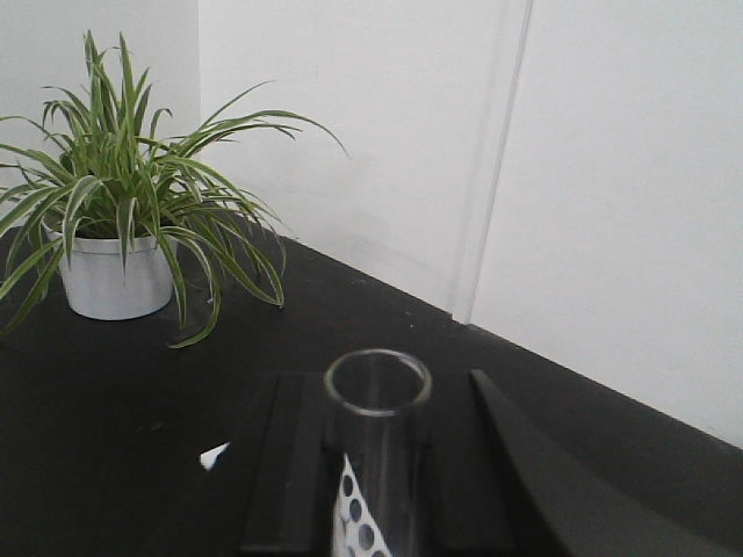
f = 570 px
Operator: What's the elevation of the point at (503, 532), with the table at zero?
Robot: 37.4 centimetres
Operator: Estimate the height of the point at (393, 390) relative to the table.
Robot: 37.0 centimetres
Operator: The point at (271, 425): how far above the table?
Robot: 36.8 centimetres
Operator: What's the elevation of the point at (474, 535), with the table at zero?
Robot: 37.4 centimetres
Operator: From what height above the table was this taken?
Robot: 43.2 centimetres
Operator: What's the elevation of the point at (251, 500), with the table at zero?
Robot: 37.1 centimetres
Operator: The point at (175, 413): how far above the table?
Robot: 0.0 centimetres
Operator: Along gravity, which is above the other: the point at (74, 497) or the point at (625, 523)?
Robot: The point at (625, 523)
